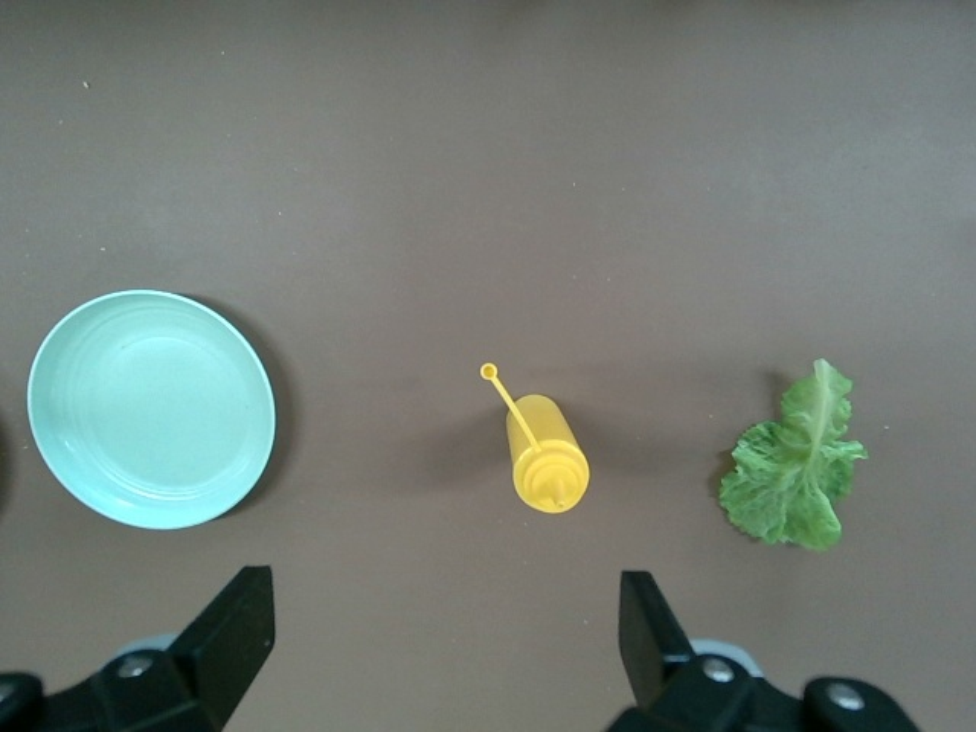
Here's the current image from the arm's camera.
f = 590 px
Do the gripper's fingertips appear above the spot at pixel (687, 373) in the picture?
No.
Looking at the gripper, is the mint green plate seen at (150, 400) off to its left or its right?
The mint green plate seen at (150, 400) is positioned to the gripper's left.
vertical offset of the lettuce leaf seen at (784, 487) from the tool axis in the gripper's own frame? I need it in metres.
For the arm to point straight at the lettuce leaf seen at (784, 487), its up/down shift in gripper coordinates is 0.079 m down.
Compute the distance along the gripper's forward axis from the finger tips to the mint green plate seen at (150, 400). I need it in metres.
Along where the gripper points, the separation between its tips and the mint green plate seen at (150, 400) is 0.334 m.
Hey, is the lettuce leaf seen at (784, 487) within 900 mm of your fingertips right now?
Yes.
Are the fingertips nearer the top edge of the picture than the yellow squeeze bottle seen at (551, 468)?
No.
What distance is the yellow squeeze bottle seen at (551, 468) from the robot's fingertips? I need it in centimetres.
From the end effector fingertips to the yellow squeeze bottle seen at (551, 468) it is 19.7 cm.
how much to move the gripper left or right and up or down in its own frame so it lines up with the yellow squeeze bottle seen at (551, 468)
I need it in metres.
The sideways and vertical offset from the gripper's axis to the yellow squeeze bottle seen at (551, 468) is 0.048 m right and 0.023 m down.
